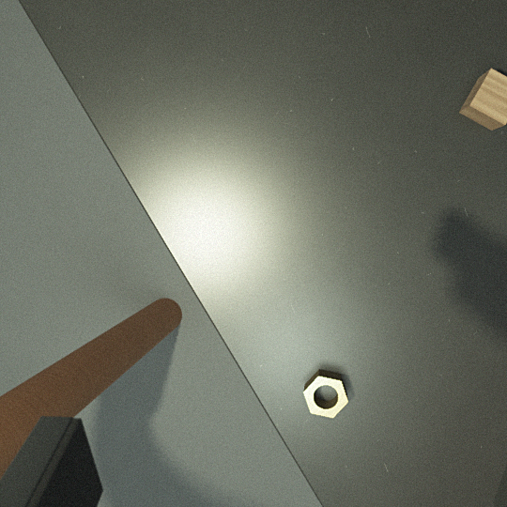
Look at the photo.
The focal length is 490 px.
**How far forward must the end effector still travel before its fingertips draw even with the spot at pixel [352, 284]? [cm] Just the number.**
26.8

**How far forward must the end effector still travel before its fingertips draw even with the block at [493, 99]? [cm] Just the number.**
29.4

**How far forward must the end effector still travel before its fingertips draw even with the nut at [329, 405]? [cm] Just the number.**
21.9

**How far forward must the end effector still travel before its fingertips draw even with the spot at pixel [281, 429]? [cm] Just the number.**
21.8

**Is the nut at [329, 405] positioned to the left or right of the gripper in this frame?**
right

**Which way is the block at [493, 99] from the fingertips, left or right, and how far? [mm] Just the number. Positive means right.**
134

